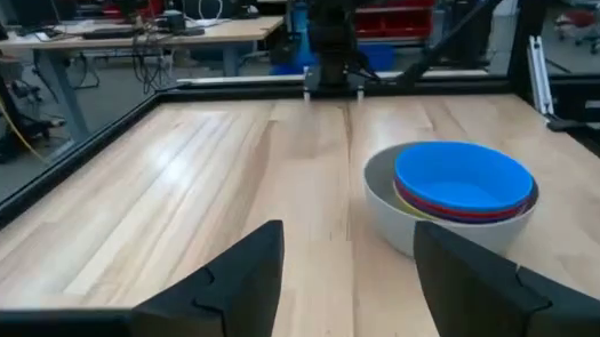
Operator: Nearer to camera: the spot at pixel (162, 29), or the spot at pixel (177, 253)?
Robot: spot at pixel (177, 253)
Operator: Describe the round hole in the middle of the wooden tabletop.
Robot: There is no round hole in the middle of the tabletop; the wood surface there is solid.
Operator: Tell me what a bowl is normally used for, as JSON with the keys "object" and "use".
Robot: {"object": "bowl", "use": "holding or serving food"}
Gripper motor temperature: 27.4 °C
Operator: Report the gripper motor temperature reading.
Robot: 27.4 °C
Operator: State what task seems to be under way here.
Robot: The robot seems to be stacking or unstacking nested bowls on a table.
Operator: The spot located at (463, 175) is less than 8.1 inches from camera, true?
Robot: no
